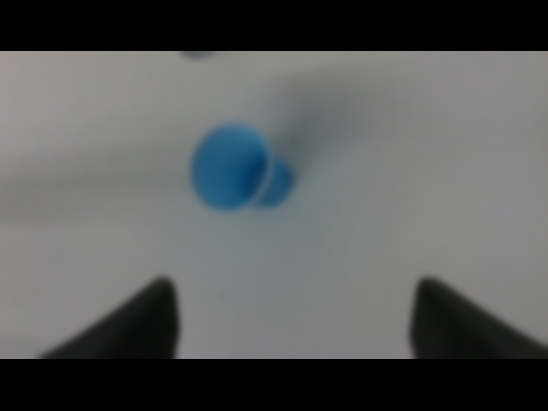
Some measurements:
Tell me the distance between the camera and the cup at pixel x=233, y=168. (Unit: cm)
34.9 cm
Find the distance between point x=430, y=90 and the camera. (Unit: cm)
32.5 cm
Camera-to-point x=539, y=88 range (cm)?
29.3 cm
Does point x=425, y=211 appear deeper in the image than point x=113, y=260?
No
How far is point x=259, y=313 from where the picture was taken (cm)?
35.3 cm
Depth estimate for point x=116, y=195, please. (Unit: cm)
44.0 cm
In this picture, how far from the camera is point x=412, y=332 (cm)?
11.9 cm
